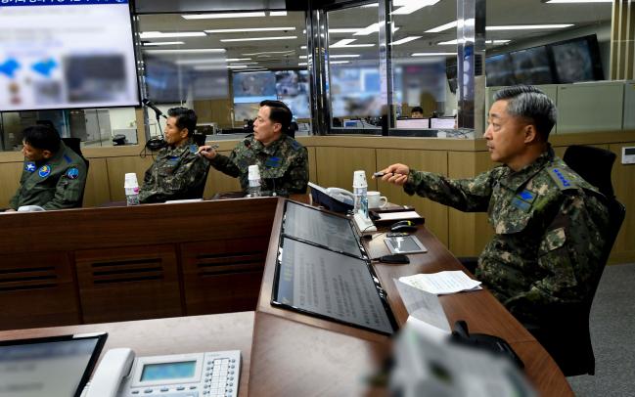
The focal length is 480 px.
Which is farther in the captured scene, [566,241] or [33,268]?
[33,268]

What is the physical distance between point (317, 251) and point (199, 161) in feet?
7.35

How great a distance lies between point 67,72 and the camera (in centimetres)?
396

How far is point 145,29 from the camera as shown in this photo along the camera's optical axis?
4676 millimetres

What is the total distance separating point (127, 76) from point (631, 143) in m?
4.04

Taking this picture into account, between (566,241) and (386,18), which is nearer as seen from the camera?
(566,241)

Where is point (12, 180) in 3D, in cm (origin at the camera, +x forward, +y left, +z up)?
(453, 285, 17)

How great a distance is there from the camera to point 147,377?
952 millimetres

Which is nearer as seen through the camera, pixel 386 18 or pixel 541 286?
pixel 541 286

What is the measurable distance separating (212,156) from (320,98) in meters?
1.87

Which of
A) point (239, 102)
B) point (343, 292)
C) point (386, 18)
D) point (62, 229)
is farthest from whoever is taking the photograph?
point (239, 102)

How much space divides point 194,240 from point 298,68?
10.6ft

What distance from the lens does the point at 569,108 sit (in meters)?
3.66

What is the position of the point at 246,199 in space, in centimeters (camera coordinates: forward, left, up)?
(222, 33, -1)

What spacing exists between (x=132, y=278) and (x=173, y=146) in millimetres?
1546

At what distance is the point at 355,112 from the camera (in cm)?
470

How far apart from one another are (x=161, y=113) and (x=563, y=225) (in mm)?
3283

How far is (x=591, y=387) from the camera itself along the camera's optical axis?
2.15 meters

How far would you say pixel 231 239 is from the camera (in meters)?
2.24

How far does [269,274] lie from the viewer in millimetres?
1107

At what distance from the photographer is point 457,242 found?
3812 millimetres

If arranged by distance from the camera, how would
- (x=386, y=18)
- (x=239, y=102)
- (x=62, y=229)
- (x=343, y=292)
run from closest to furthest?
(x=343, y=292), (x=62, y=229), (x=386, y=18), (x=239, y=102)

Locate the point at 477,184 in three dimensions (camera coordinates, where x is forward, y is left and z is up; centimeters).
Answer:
(207, -69, 6)
